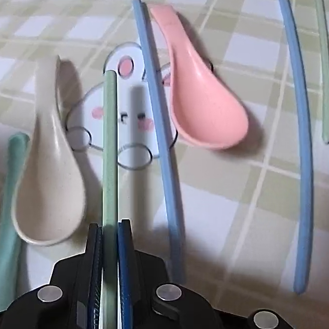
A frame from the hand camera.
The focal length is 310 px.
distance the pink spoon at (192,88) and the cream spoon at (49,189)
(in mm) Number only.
94
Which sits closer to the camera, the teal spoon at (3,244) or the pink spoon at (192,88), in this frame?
teal spoon
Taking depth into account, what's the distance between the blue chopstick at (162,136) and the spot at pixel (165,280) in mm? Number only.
89
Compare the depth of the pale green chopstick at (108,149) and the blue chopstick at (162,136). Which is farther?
blue chopstick
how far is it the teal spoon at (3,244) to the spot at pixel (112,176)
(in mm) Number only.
69
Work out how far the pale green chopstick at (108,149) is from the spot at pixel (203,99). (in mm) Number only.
59
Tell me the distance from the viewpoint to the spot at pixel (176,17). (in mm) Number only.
192
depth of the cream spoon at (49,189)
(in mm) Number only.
144
